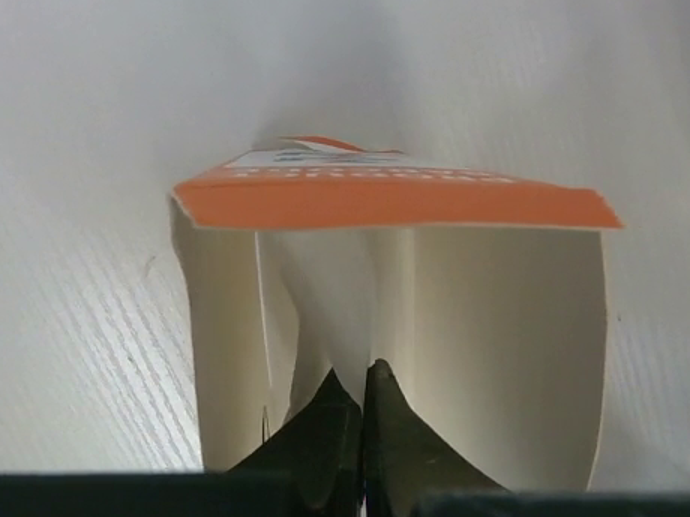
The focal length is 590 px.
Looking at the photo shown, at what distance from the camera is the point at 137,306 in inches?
8.00

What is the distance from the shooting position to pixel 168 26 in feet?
0.61

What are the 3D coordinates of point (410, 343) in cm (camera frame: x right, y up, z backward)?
(2.4, -3.1, -21.0)

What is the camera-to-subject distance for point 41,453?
0.699ft

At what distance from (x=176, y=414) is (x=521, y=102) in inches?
6.40

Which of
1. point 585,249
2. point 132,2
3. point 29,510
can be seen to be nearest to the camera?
point 29,510

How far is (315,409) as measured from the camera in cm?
10.5

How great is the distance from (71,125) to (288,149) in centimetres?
6.9

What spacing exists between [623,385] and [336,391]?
6.01 inches

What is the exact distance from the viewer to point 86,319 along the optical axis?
8.00 inches

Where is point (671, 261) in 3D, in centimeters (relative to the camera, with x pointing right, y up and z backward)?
(11.9, -0.1, -21.0)

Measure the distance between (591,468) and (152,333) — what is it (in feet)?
0.57

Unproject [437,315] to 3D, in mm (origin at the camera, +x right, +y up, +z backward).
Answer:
(33, -20, -208)

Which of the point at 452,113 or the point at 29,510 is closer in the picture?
the point at 29,510

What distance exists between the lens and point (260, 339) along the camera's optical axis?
0.20m

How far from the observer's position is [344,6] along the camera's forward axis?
186mm

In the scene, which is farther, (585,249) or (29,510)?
(585,249)

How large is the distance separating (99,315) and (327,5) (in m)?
0.13

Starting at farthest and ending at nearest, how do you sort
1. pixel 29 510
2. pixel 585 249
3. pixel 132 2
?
pixel 585 249
pixel 132 2
pixel 29 510

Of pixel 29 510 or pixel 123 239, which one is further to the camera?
pixel 123 239

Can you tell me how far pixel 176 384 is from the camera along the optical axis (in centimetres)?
21.0

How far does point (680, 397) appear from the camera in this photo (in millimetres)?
222

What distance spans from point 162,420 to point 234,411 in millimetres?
28
